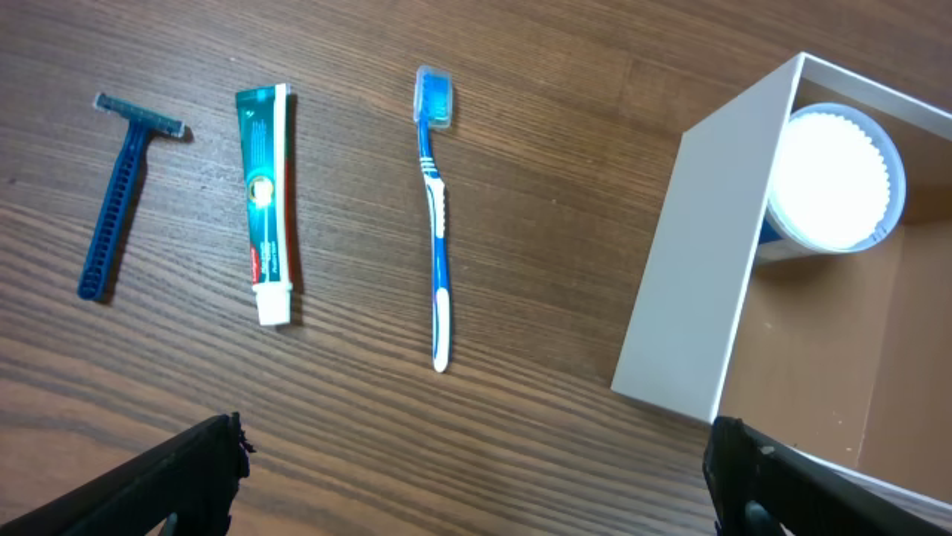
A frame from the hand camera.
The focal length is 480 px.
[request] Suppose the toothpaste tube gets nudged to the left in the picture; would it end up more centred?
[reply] no
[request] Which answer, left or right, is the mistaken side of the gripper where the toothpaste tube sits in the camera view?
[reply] right
